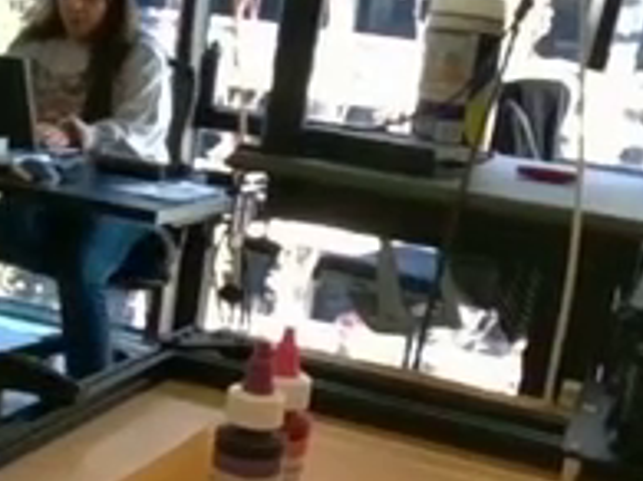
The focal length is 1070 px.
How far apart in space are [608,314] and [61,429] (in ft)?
2.008

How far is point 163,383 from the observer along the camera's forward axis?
810 mm

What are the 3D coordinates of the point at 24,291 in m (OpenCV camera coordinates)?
(-1.029, 0.179, 3.653)

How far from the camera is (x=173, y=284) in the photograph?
2347 mm

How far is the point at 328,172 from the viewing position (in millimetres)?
1165

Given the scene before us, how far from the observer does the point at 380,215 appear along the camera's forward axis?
3.799ft

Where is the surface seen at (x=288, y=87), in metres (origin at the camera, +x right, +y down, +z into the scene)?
(-0.038, -0.161, 1.188)

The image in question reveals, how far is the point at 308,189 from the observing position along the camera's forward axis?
1.182 metres

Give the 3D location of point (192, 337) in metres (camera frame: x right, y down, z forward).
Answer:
(-0.108, 0.082, 0.884)

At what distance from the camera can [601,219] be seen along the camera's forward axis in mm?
1079

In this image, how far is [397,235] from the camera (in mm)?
1156

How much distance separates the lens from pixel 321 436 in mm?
570

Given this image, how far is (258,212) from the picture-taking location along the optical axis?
1223 mm
